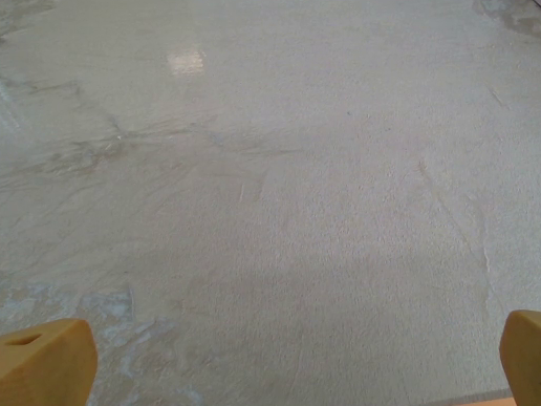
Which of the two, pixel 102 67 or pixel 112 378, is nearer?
pixel 112 378

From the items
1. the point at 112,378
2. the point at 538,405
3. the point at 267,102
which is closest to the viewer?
the point at 538,405

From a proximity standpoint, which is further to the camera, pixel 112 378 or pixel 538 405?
pixel 112 378

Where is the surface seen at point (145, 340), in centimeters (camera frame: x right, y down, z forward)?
(-4.9, 5.4, 16.6)

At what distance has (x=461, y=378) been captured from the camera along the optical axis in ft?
0.48

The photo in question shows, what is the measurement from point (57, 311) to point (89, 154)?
0.296 feet

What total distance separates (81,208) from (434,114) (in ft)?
0.64

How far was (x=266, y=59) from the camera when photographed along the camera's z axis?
268 mm

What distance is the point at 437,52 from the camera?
10.18 inches

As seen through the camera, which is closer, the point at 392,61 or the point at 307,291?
the point at 307,291

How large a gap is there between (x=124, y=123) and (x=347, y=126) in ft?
0.43

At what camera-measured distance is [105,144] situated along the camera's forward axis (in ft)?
0.77

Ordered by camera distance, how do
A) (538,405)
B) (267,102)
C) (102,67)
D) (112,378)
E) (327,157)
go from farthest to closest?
(102,67)
(267,102)
(327,157)
(112,378)
(538,405)

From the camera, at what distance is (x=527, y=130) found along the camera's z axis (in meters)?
0.21

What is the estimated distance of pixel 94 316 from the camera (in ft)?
0.57

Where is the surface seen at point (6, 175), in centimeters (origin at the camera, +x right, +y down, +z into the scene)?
(-14.3, -1.5, 22.6)

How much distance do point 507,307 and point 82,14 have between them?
1.149ft

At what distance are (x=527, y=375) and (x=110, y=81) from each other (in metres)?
0.27

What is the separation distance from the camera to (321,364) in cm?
15.5

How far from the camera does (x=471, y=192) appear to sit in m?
0.19

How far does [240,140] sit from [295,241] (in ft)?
0.23

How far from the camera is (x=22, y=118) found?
253 mm

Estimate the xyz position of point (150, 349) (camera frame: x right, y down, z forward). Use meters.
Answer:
(-0.047, 0.057, 0.164)
